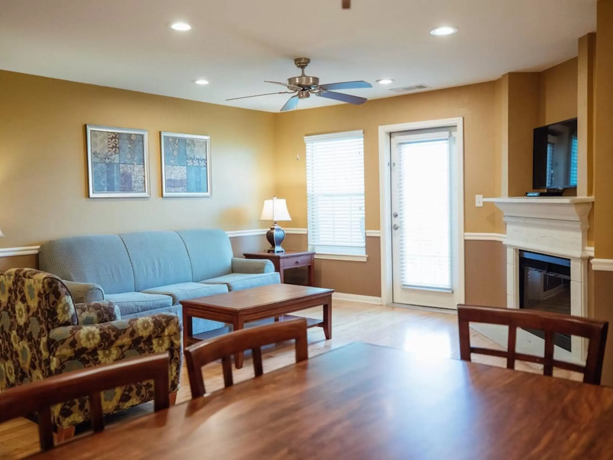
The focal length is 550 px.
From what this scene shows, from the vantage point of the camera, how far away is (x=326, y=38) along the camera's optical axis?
392 cm

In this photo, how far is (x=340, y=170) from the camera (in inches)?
261

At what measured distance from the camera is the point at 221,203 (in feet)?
21.1

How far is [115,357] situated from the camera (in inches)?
112

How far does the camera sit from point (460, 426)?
1.17 metres

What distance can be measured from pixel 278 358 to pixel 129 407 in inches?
58.3

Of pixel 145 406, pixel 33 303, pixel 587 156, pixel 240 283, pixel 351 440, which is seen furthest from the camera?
pixel 240 283

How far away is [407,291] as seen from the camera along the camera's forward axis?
6289 mm

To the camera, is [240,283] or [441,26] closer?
[441,26]

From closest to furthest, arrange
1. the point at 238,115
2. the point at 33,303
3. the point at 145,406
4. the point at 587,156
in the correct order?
the point at 33,303
the point at 145,406
the point at 587,156
the point at 238,115

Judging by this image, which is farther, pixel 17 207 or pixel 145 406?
pixel 17 207

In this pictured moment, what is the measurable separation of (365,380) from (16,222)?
411cm

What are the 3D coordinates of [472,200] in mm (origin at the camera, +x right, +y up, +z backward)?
(1691, 297, -5636)

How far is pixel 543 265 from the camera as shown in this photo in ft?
14.9

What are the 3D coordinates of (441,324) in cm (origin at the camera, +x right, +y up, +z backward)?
(132, -92, -537)

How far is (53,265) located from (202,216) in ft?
6.29

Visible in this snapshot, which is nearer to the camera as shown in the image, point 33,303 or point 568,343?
point 33,303

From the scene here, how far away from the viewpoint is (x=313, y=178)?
6.87 metres

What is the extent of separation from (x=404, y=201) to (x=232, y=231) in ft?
6.71

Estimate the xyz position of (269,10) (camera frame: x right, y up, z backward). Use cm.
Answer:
(-22, 133, -333)

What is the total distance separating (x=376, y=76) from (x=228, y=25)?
192cm

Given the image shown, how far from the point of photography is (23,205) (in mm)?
4645

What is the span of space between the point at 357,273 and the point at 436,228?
3.62 ft
